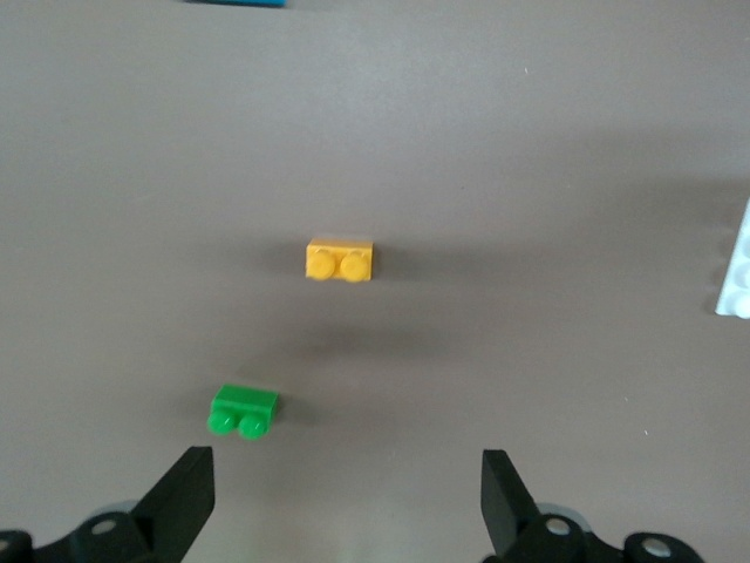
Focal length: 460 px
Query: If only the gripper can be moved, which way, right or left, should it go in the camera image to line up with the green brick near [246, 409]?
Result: left
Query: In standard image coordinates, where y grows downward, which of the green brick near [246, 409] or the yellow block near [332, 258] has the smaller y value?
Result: the yellow block
